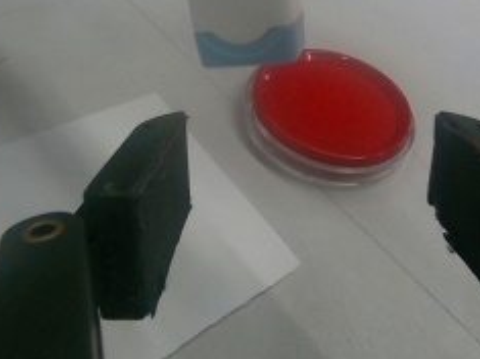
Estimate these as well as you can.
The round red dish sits 20.0 cm from the camera.
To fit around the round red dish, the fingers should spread 7.5 cm.
